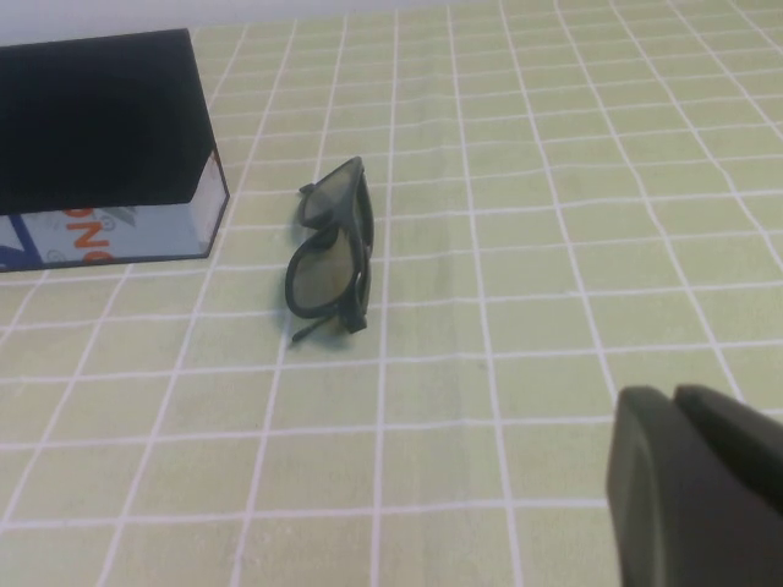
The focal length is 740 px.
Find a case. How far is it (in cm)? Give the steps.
Position in the image: (103, 135)
Opposite edges: (100, 38), (116, 263)
Size in pixels = √((116 − 100)² + (263 − 38)²) = 226 px
Real size ≈ 12.1 cm
Distance from the camera = focal length × real size / size in pixels = 740 × 12.1 / 226 = 39.6 cm
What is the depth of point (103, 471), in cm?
30.2
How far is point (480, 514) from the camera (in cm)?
26.4
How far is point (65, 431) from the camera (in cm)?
32.3
